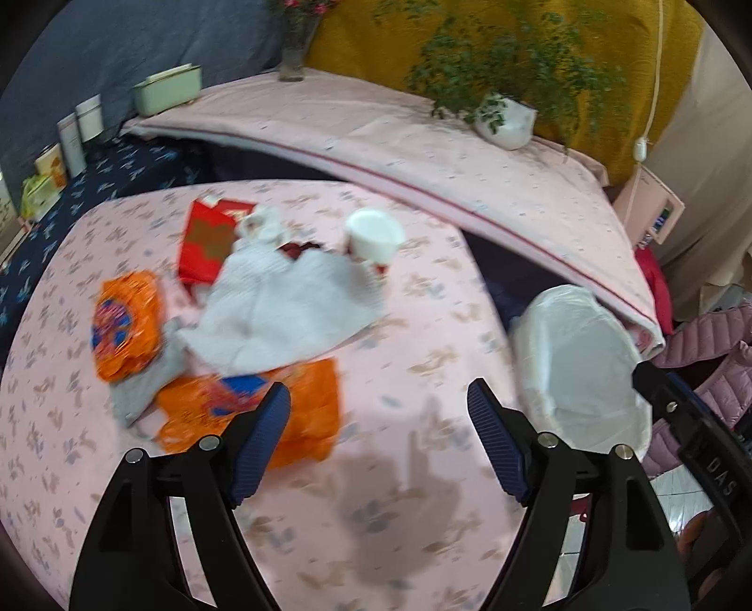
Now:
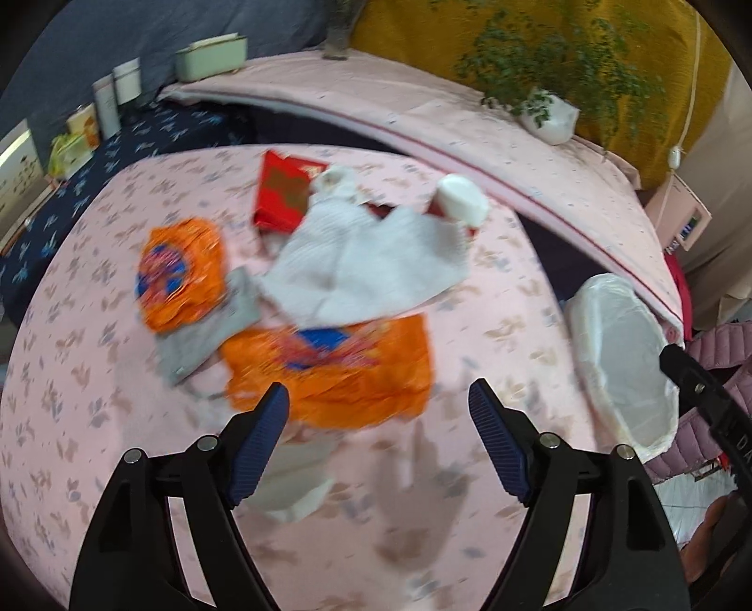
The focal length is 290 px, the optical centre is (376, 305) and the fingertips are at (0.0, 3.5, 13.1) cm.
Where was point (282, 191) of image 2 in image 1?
[202, 243]
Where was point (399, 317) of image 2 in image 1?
[314, 361]
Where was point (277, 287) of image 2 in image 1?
[200, 339]
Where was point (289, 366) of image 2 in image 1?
[214, 412]
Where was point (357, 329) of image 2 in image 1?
[274, 375]
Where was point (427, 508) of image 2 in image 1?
[348, 542]
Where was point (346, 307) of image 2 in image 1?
[261, 354]
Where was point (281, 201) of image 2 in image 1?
[201, 254]
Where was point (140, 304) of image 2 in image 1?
[95, 355]
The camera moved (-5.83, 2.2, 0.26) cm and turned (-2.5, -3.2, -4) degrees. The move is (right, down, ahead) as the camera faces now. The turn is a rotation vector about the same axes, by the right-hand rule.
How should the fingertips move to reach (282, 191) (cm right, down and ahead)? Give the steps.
Same point in image 1: (202, 243)
Lens distortion: too large to triangulate
Depth ≈ 23.1 cm
Right of the camera ≈ -8.3 cm
Down from the camera ≈ -9.9 cm
Offset = (right, down, depth) − fingertips = (-8.3, -9.9, 23.1) − (0.0, 3.5, 13.1) = (-8.3, -13.4, 10.0) cm
Between the fingers? no
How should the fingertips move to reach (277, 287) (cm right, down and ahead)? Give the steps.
Same point in image 1: (200, 339)
Lens distortion: too large to triangulate
Depth ≈ 20.3 cm
Right of the camera ≈ -7.3 cm
Down from the camera ≈ -1.3 cm
Offset = (right, down, depth) − fingertips = (-7.3, -1.3, 20.3) − (0.0, 3.5, 13.1) = (-7.3, -4.8, 7.2) cm
Between the fingers? no
